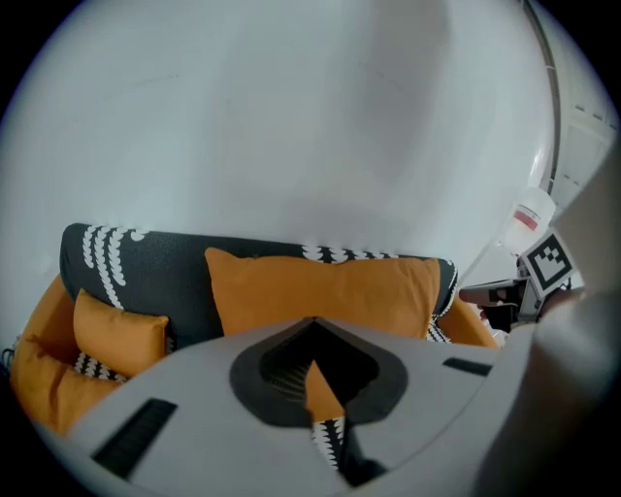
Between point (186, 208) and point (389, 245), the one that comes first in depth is point (186, 208).
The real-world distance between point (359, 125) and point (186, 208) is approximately 33.8 centimetres.
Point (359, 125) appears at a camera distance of 19.4 centimetres.
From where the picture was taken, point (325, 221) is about 30.0 centimetres away.
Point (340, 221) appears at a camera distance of 30.6 centimetres.
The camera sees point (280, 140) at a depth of 19.4 centimetres.
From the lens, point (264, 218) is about 26.9 centimetres away.
